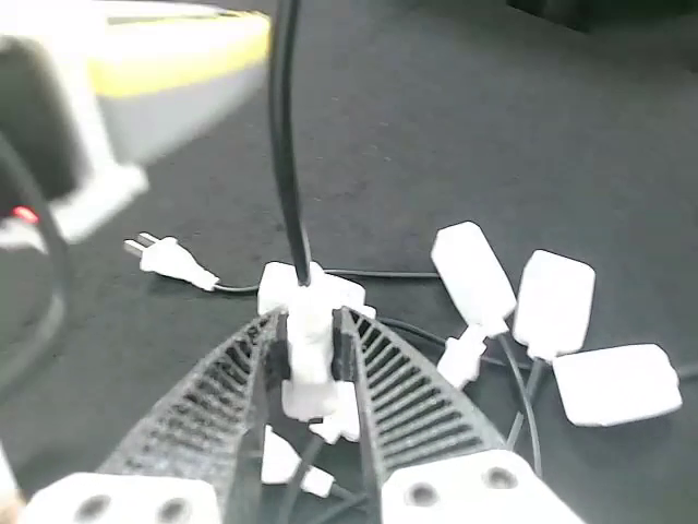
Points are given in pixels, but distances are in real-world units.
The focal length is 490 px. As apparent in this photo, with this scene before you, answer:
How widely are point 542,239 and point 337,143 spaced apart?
149 mm

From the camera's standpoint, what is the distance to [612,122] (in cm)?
35.4

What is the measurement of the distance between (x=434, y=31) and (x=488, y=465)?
0.421m

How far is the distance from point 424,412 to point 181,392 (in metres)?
0.047

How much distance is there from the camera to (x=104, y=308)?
271mm

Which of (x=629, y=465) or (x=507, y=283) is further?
(x=507, y=283)

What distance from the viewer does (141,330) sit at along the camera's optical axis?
0.862 ft

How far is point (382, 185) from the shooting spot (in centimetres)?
32.1

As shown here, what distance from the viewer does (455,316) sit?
26.4cm

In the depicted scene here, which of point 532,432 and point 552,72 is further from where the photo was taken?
point 552,72

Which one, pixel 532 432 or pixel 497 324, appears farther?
pixel 497 324

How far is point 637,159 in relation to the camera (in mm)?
330

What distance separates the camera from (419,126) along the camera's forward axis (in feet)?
1.161

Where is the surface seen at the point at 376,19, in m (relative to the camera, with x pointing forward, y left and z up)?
(0.443, -0.030, 0.210)

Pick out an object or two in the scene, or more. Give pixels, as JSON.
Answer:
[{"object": "socket block", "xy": [333, 290]}]

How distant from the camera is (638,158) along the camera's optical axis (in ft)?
1.086

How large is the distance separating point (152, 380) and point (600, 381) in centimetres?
21.0

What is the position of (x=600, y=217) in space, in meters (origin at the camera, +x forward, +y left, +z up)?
(0.301, -0.156, 0.023)
